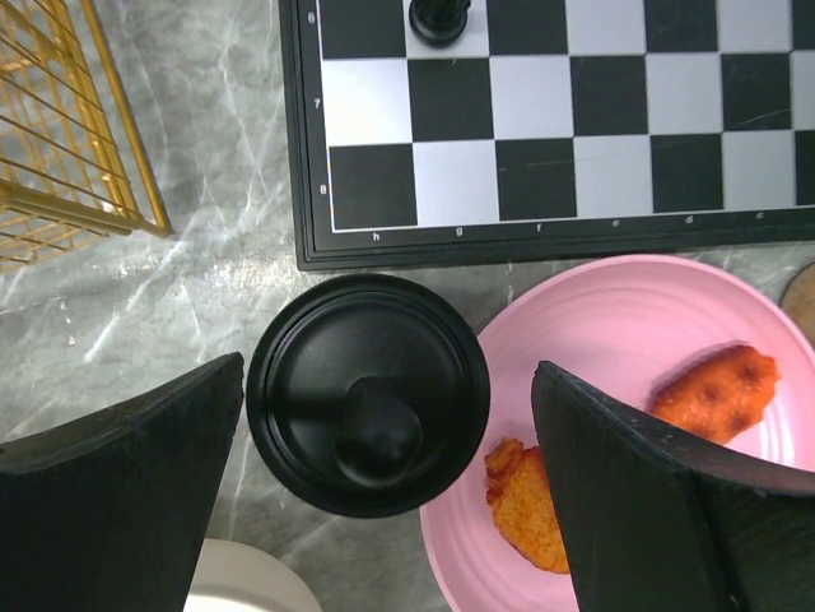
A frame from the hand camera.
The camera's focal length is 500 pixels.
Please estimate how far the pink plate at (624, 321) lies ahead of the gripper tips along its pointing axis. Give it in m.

About 0.067 metres.

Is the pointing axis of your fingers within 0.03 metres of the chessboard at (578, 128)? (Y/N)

N

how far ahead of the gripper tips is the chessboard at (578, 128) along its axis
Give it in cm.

11.9 centimetres along the approach axis.

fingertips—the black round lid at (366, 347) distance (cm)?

Something like 3.2 centimetres.

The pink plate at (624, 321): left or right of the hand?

The answer is right.

